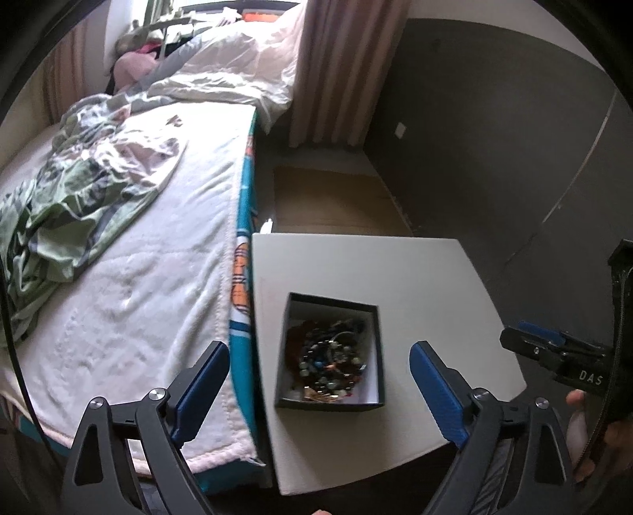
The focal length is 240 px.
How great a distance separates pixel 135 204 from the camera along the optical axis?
0.343 m

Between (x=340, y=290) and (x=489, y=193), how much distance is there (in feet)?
2.567

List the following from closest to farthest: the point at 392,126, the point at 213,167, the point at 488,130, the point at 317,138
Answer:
the point at 213,167 < the point at 488,130 < the point at 392,126 < the point at 317,138

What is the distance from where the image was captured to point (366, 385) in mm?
247

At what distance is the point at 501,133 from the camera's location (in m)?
0.592

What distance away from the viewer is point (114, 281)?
0.862 ft

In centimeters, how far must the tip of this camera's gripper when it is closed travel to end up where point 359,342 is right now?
15.9

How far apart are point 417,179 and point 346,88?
774mm

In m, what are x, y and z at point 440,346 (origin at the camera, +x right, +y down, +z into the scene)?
(0.185, 0.108, 0.323)

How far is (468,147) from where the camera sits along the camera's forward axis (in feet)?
2.534

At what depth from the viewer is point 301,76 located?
101.1 centimetres

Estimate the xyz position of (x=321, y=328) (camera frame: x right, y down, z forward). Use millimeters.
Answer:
(4, 62, 280)

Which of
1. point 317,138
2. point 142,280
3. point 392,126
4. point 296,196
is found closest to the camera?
point 142,280

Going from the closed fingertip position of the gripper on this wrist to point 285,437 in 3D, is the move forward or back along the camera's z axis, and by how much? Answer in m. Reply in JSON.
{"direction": "forward", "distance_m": 0.084}

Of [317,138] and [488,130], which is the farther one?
[317,138]

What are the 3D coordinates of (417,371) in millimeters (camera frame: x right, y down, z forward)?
(46, 44, 99)

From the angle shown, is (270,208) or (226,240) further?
(270,208)

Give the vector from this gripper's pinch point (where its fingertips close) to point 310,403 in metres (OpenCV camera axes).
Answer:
(-0.006, 0.078, 0.064)

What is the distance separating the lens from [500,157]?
0.624m

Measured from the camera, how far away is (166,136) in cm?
52.5

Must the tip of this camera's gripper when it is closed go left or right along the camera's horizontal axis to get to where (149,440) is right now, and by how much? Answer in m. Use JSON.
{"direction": "left", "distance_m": 0.048}

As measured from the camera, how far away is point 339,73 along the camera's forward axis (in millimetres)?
1120

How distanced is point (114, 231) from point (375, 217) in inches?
45.14

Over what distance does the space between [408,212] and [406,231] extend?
117 millimetres

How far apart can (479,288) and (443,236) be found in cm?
65.1

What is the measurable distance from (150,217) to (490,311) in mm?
654

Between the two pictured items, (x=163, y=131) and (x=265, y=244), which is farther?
(x=163, y=131)
